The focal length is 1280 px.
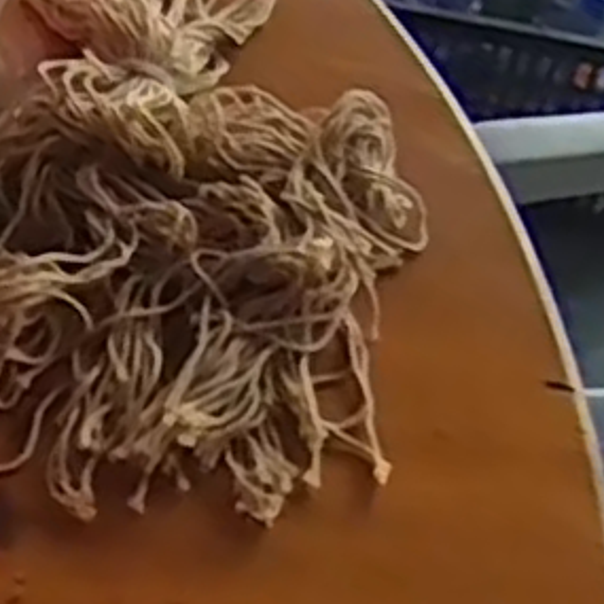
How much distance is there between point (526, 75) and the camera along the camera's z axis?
5.164 feet

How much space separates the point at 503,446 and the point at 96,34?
0.771 ft

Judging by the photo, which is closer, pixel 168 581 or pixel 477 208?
pixel 168 581

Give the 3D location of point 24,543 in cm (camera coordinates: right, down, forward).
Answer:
(-8.5, 7.4, 39.8)

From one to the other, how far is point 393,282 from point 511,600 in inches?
5.06

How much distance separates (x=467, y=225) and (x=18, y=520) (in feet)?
0.72

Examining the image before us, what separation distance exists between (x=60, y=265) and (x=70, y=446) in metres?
0.07

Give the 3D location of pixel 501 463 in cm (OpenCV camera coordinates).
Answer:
(6.5, 5.3, 45.0)

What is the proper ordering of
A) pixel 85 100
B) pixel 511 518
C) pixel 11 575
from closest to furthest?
pixel 11 575 → pixel 511 518 → pixel 85 100

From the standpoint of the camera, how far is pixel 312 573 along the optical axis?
408 millimetres

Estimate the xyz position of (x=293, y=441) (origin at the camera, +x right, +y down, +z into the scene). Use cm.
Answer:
(-0.3, 4.5, 43.5)

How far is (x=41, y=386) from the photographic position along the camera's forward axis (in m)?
0.44

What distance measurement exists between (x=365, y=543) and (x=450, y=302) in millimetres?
114

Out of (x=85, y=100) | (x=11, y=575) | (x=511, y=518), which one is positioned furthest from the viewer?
(x=85, y=100)

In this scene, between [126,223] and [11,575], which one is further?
[126,223]

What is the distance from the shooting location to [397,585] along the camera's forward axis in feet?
1.34

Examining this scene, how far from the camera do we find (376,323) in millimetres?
476

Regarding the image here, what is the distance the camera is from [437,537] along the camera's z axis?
424 millimetres

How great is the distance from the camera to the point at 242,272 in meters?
0.47

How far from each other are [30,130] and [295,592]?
20.5 centimetres

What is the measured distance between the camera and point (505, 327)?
1.618 feet

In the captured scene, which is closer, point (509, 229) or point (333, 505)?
point (333, 505)

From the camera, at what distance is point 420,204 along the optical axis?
51.7 cm
